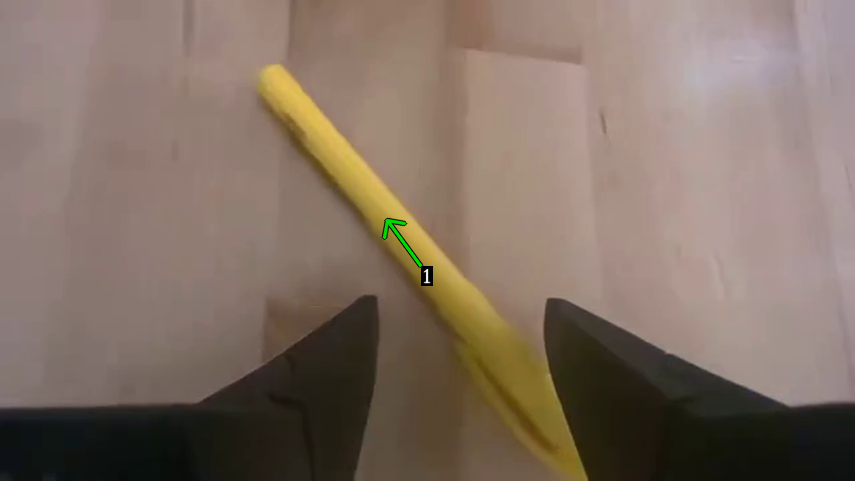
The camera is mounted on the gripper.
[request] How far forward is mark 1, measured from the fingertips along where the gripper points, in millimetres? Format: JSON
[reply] {"answer_mm": 10}
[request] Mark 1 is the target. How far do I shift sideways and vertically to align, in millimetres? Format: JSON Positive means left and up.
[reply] {"left_mm": 20, "up_mm": 22}
